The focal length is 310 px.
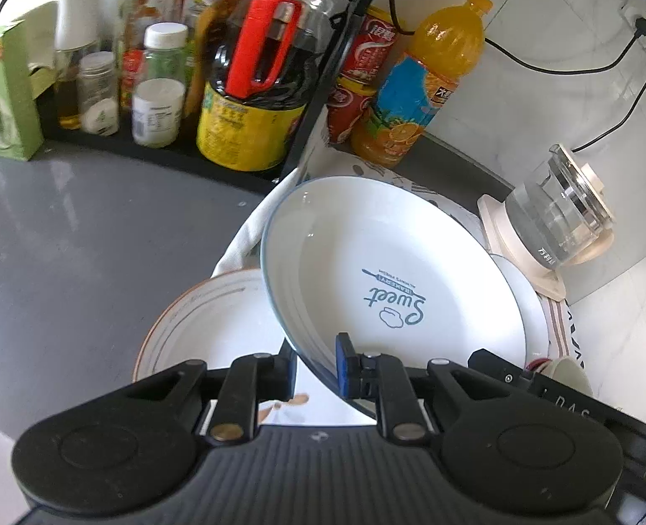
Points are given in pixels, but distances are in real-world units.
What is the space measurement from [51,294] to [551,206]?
0.58 m

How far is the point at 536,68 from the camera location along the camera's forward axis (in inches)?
12.00

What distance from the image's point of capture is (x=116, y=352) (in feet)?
0.63

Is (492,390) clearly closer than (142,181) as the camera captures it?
Yes

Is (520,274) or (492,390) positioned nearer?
(492,390)

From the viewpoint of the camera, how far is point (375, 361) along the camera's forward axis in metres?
0.10

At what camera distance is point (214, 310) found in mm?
216

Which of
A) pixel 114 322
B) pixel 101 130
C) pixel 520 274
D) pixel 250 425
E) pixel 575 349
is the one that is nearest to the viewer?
pixel 250 425

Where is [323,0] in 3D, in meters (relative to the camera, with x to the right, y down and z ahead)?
(0.001, -0.221, 0.194)

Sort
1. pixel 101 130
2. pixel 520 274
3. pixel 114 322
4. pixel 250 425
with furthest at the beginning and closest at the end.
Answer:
pixel 520 274
pixel 101 130
pixel 114 322
pixel 250 425

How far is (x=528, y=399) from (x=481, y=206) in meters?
0.48

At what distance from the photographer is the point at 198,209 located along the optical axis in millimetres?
283

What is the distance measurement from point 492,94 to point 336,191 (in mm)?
366

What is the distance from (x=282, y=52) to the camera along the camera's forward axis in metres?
0.21

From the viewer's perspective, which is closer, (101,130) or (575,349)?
(101,130)

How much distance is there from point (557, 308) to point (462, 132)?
14.37 inches

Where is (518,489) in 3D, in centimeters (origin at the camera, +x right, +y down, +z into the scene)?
(3.6, 4.1, 3.7)

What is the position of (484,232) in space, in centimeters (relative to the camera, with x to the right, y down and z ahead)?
(25.9, -4.8, 45.2)

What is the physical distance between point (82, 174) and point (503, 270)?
0.53m

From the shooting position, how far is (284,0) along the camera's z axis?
166 millimetres

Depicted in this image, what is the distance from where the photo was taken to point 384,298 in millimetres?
205

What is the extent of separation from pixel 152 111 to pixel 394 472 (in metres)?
0.33

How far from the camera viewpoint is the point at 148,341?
0.17 meters
